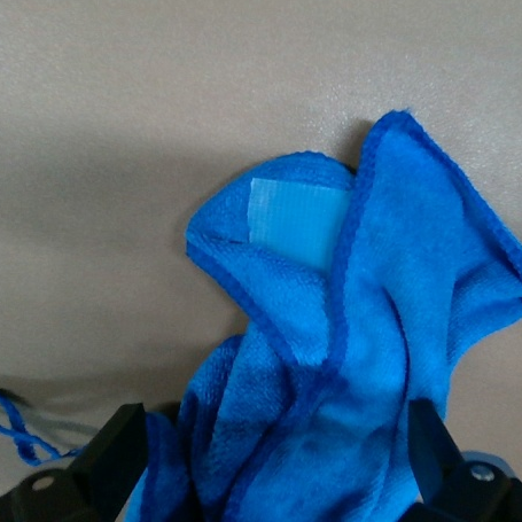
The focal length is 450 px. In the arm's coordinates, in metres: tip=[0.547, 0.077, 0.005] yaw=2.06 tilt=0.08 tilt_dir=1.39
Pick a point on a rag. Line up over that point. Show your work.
Rag: at (361, 350)
Going straight down, the gripper lands at: (277, 410)
Offset right in the picture ≈ 0.028 m
Offset up in the picture ≈ 0.031 m
Picture right, in the arm's axes = (cos(yaw), sin(yaw)) = (cos(2.06), sin(2.06)) = (-0.470, 0.883)
Picture up, in the arm's axes = (-sin(yaw), cos(yaw)) = (-0.883, -0.470)
Move = offset right × picture right + offset up × picture up = 0.028 × (-0.470, 0.883) + 0.031 × (-0.883, -0.470) = (-0.041, 0.010) m
Target = tip + move = (0.547, 0.077) + (-0.041, 0.010) = (0.506, 0.087) m
Length of the move = √((-0.041)² + 0.010²) = 0.042 m
Already lined up (within 0.02 m)? 0.042 ≥ 0.02, so no
